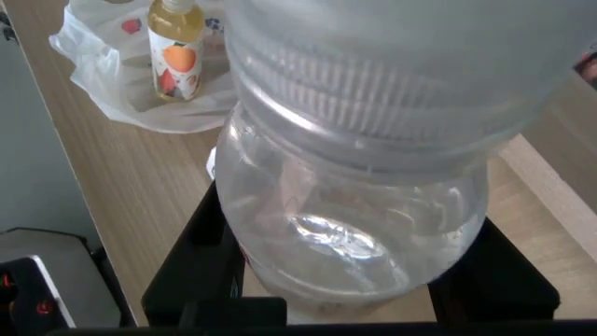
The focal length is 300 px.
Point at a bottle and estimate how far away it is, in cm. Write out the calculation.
Pixel: (174, 19)
Edges: (150, 50), (202, 50)
Size in the image = 202 − 150 = 52 px
Actual size ≈ 6.5 cm
Depth = focal length × actual size ÷ size in the image = 300 × 6.5 ÷ 52 = 37.5 cm
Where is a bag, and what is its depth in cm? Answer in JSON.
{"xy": [103, 37], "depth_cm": 36.4}
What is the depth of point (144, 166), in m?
0.411
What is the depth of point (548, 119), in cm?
28.0
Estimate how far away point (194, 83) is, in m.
0.448
